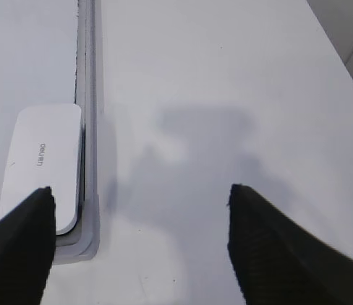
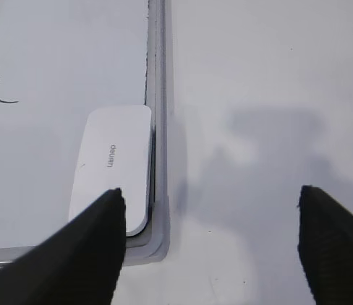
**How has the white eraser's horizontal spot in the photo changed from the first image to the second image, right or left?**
Right

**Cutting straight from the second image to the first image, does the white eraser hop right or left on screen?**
Left

